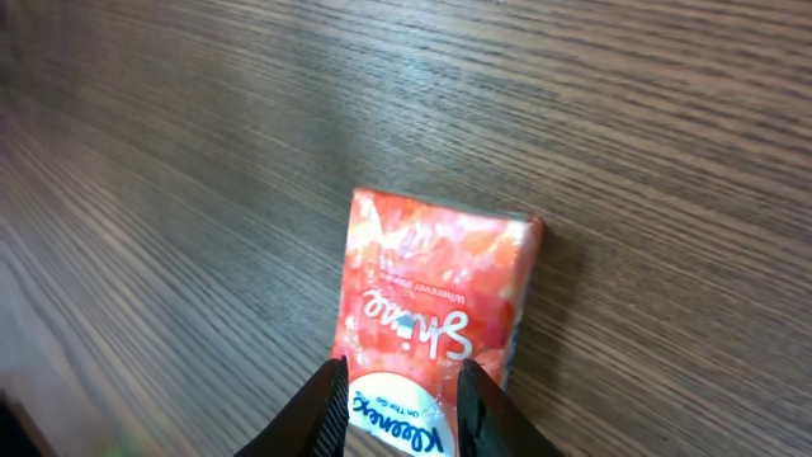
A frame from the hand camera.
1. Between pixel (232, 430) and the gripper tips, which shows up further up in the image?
The gripper tips.
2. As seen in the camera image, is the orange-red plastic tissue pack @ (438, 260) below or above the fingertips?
Above.
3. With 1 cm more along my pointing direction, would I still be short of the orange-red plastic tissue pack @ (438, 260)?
Yes.
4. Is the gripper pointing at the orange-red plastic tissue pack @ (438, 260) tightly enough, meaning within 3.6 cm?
Yes.
